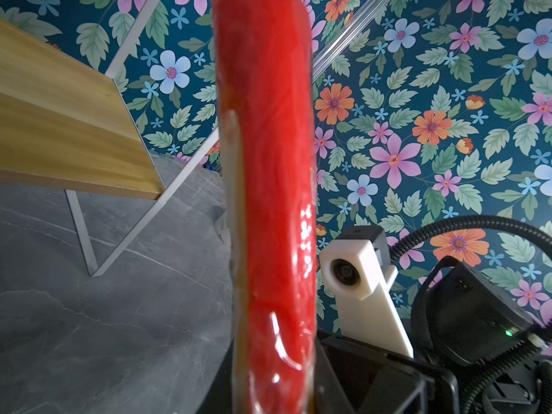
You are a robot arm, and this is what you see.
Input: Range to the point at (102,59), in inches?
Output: 16.3 inches.
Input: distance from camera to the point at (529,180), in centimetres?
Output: 53.6 centimetres.
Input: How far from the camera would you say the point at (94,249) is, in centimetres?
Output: 32.9 centimetres.
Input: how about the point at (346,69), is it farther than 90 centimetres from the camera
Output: No.
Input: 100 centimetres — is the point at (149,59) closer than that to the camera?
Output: Yes.
